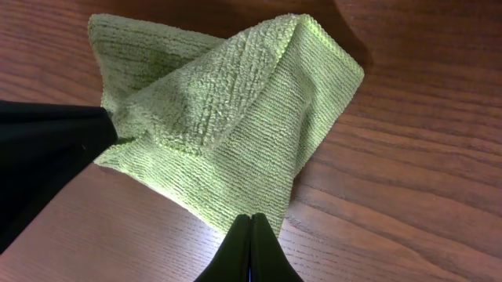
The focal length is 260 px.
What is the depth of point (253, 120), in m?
0.133
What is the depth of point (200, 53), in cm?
14.1
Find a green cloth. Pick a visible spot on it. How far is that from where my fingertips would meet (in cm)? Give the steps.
Where the fingertips would meet: pixel (248, 233), depth ≈ 9.5 cm
Green cloth: pixel (225, 106), depth ≈ 11.9 cm
Forward = object depth − fingertip depth = 11.9 − 9.5 = 2.4 cm
Right of the fingertips ≈ -1.1 cm
Down from the fingertips ≈ -5.1 cm
Straight-line distance = √(forward² + right² + down²) = √(2.4² + (-1.1)² + (-5.1)²) = 5.7 cm
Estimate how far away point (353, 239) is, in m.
0.174
